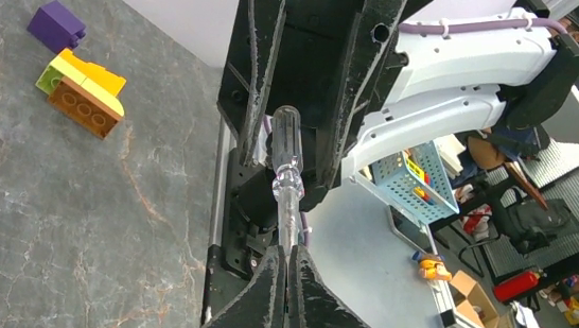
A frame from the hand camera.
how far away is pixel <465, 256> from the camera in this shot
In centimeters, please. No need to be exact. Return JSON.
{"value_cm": 393}
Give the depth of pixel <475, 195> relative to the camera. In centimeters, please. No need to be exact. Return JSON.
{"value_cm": 389}
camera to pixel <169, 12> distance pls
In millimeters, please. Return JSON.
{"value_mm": 702}
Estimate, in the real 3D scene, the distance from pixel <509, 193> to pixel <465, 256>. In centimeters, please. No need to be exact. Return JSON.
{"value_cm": 65}
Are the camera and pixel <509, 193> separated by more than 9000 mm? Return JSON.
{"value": false}
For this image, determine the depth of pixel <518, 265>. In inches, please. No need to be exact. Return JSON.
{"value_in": 154}
